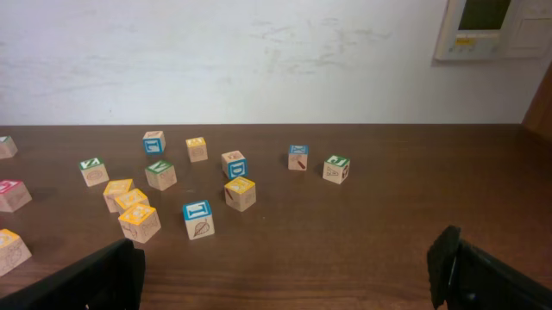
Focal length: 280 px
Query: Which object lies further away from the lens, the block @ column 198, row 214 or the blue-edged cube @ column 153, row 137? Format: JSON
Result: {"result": "blue-edged cube"}
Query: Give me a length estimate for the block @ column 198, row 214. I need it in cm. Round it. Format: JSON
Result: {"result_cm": 4}
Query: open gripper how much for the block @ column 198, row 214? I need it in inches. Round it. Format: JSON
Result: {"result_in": 1}
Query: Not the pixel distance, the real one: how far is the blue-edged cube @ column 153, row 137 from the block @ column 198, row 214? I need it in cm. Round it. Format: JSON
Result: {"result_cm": 24}
